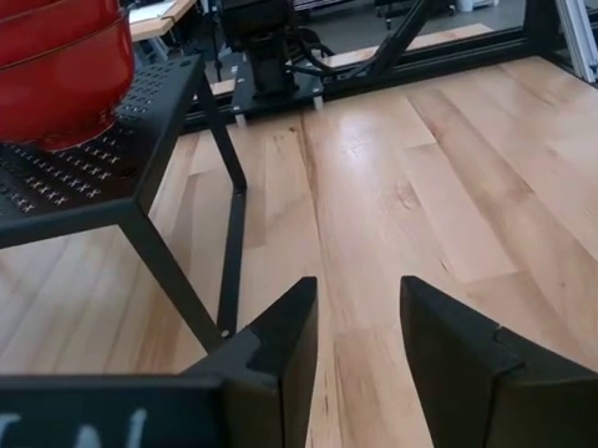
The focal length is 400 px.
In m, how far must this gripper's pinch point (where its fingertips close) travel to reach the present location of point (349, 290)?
0.185

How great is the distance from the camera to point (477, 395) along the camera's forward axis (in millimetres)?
62

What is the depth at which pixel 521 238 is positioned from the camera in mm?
290

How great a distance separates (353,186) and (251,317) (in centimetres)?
16.7

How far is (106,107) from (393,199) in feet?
0.769

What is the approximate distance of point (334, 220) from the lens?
0.355 meters

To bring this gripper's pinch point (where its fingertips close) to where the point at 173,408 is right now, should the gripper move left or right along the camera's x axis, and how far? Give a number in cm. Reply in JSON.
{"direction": "left", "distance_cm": 2.8}

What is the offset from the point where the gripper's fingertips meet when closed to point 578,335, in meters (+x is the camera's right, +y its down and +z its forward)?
(0.146, 0.045, 0.115)

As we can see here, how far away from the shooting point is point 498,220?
1.015ft

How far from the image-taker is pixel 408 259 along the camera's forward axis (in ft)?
0.988

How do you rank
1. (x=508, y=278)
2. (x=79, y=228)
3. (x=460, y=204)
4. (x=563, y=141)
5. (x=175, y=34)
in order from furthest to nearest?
1. (x=175, y=34)
2. (x=563, y=141)
3. (x=460, y=204)
4. (x=508, y=278)
5. (x=79, y=228)

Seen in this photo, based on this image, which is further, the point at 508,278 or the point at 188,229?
the point at 188,229

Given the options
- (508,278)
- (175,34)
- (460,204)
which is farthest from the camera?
(175,34)

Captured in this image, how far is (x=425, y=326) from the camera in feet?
0.276

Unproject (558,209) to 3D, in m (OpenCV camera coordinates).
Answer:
(0.205, -0.011, 0.304)

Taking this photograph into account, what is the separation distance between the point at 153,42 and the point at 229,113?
5.004ft

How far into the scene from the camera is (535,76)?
485 mm

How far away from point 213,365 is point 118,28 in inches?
8.97

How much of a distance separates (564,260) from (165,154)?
26.8cm

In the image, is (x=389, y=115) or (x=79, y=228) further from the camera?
(x=389, y=115)

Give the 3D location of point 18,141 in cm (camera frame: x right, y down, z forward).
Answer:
(-15.5, -4.6, 23.2)

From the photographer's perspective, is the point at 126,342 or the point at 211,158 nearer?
the point at 126,342

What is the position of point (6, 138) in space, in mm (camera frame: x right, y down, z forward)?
(-158, -46, 228)

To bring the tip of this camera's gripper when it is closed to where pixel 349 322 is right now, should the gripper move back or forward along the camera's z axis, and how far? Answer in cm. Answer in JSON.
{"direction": "forward", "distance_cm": 16.1}

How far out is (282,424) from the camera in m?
0.061

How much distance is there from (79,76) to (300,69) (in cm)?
38.7

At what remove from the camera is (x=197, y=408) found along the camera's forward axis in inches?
1.37
